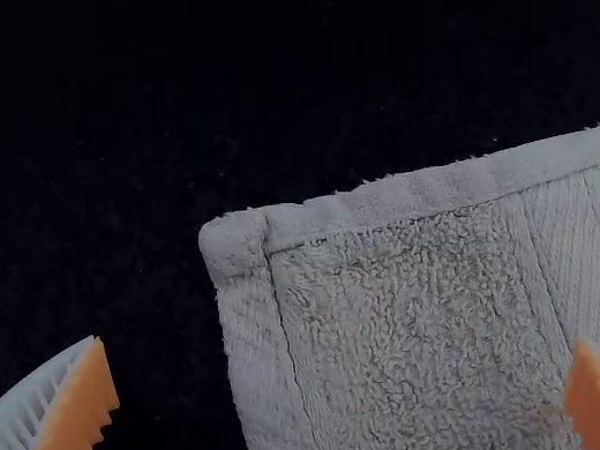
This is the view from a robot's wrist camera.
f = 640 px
Q1. What's the depth to the towel at column 406, row 357?
A1. Estimated at 0.118 m.

Q2. How far are the spot at pixel column 329, row 439 and the spot at pixel column 244, row 175 from each other?
A2. Just about 0.057 m.

Q3. what depth is the spot at pixel column 436, row 107 at
A3. That's 0.143 m.

Q4. Compared with the spot at pixel column 334, row 150, is the spot at pixel column 329, row 439 closer to the camera?
A4. Yes.

Q5. The spot at pixel column 237, row 239 is how far from the camera?
A5. The camera is 0.126 m from the spot at pixel column 237, row 239.

Q6. How far do you reckon the spot at pixel column 355, row 309 is from the towel at column 406, row 357?
A6. I get 0.013 m.

Q7. distance from camera to the spot at pixel column 244, row 175?
A7. Its depth is about 0.133 m.

